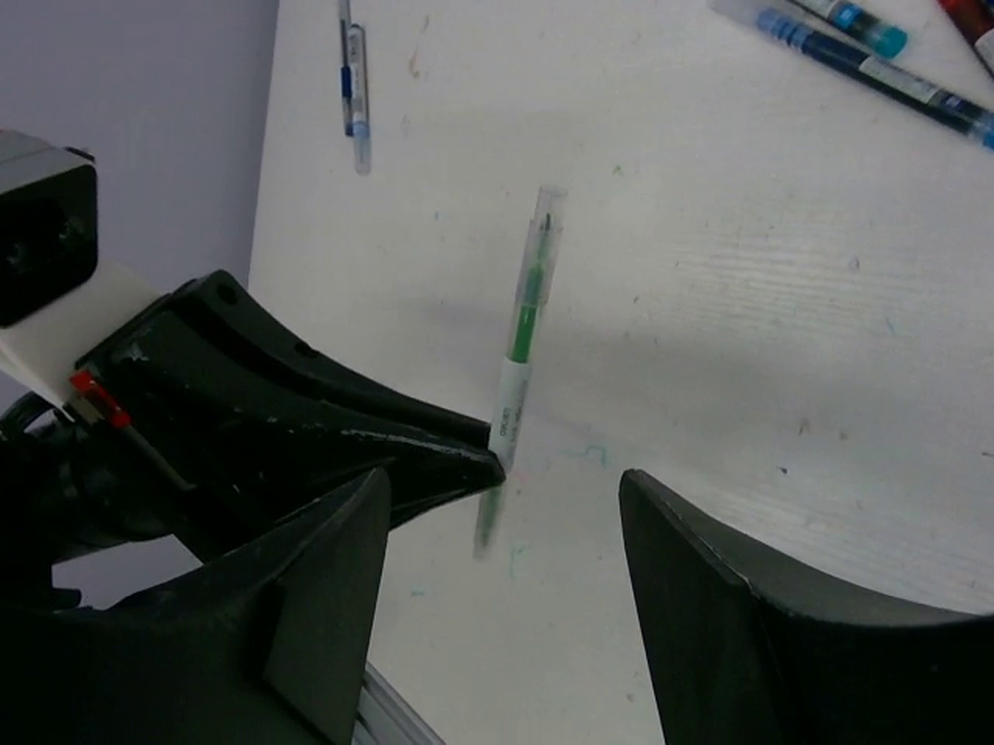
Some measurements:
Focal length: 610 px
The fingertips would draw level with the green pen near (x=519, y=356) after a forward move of 4.2 cm.
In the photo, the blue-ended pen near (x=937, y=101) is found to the right of the gripper.
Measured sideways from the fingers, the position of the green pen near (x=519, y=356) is 0.4 cm right.
